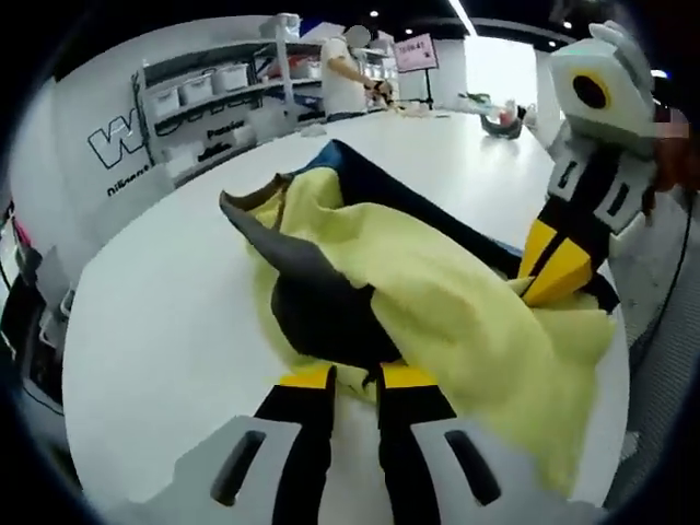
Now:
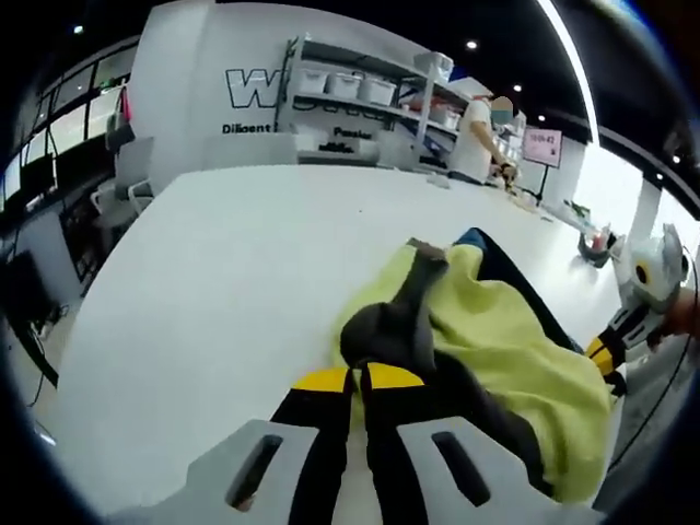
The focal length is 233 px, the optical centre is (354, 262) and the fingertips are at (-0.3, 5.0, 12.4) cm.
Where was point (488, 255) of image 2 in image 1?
[347, 173]
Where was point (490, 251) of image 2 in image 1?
[350, 166]
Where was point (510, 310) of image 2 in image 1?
[389, 233]
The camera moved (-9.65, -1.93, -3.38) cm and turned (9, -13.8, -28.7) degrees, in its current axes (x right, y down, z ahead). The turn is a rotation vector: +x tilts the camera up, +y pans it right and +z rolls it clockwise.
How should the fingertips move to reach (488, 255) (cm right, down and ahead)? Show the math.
Match in image 1: (347, 173)
Lens distortion: too large to triangulate
Depth ≈ 26.7 cm
Right of the camera ≈ 17.4 cm
Down from the camera ≈ -0.9 cm
From the fingertips = (right, down, depth) − fingertips = (17.4, -0.9, 26.7) − (-0.3, 5.0, 12.4) = (17.7, -5.9, 14.3) cm
Between the fingers? no
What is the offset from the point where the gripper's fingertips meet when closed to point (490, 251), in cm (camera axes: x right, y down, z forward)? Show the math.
Match in image 1: (350, 166)
Lens distortion: too large to triangulate
Depth ≈ 26.7 cm
Right of the camera ≈ 17.8 cm
Down from the camera ≈ -1.5 cm
From the fingertips = (right, down, depth) − fingertips = (17.8, -1.5, 26.7) − (-0.3, 5.0, 12.4) = (18.1, -6.5, 14.3) cm
Between the fingers? no
